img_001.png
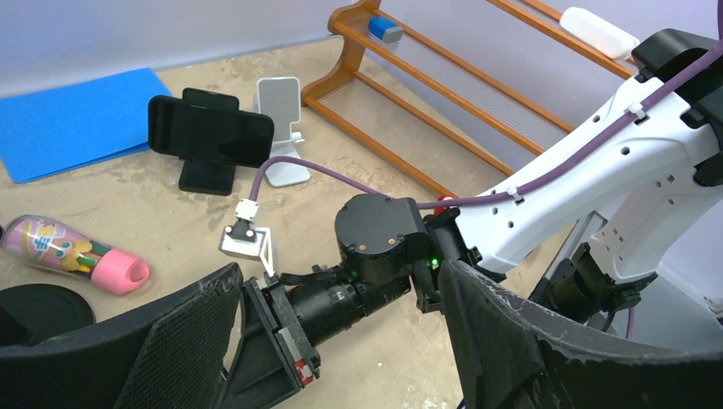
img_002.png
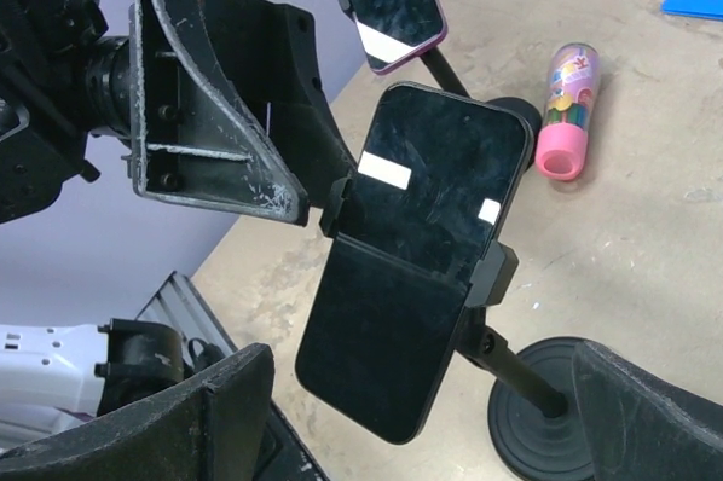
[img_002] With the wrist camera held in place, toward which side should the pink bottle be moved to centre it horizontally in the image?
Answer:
Left.
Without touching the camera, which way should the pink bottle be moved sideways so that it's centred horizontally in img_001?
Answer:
Right.
